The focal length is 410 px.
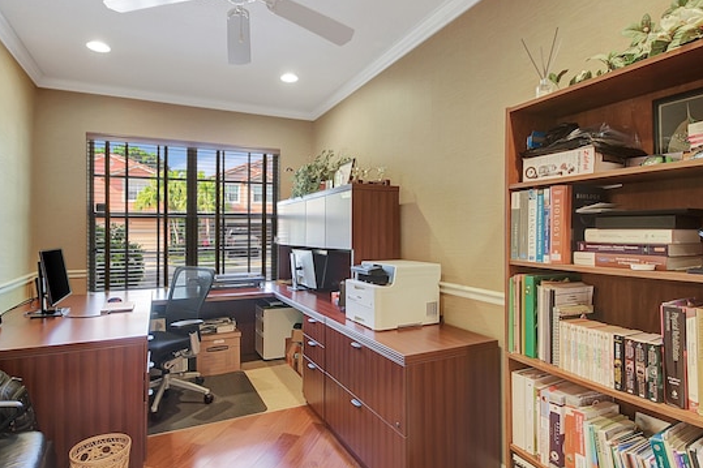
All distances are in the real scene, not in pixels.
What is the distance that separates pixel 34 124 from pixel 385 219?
11.3 feet

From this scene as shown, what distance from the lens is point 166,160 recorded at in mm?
4405

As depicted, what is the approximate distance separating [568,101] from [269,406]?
9.65 ft

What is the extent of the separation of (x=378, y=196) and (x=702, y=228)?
2.01m

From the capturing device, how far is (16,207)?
10.7 feet

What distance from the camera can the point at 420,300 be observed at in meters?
2.54

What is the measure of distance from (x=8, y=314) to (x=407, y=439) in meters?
2.93

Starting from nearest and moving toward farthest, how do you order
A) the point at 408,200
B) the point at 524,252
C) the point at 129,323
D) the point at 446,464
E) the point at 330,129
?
the point at 524,252 → the point at 446,464 → the point at 129,323 → the point at 408,200 → the point at 330,129

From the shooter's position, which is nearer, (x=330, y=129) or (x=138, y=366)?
(x=138, y=366)

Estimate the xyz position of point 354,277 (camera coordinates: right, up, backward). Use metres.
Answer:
(0.02, -0.29, -2.78)

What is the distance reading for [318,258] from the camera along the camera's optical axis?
3840mm

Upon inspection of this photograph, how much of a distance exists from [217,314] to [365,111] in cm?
269

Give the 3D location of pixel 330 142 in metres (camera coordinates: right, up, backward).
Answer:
(-0.24, 1.02, -4.48)

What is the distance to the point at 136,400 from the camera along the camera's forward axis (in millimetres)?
2327

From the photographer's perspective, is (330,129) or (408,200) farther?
(330,129)

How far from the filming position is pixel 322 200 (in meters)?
3.47

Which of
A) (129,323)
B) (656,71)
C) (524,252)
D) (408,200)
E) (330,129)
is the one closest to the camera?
(656,71)

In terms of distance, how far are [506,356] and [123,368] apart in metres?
2.04

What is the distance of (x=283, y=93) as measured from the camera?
4.21m

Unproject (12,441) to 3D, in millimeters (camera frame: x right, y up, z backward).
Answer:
(-1495, -912, -1772)

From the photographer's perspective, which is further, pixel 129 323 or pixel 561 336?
pixel 129 323

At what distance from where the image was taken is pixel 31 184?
3680 mm

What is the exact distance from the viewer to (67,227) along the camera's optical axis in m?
3.91
